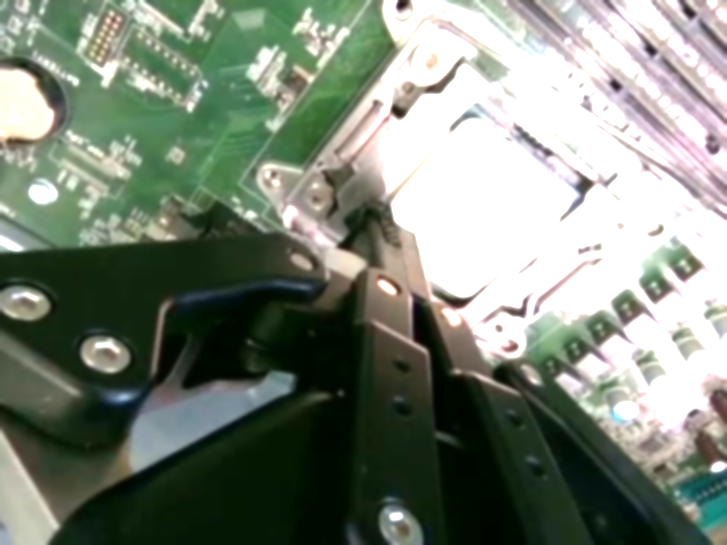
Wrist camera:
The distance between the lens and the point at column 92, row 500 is 0.06 m.
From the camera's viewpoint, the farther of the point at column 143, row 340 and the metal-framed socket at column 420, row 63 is the metal-framed socket at column 420, row 63.
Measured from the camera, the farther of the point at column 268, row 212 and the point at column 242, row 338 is the point at column 268, row 212.
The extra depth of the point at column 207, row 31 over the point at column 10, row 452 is 0.08 m.
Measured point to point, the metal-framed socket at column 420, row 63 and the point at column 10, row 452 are 0.12 m apart.
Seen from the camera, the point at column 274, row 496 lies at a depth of 0.07 m.
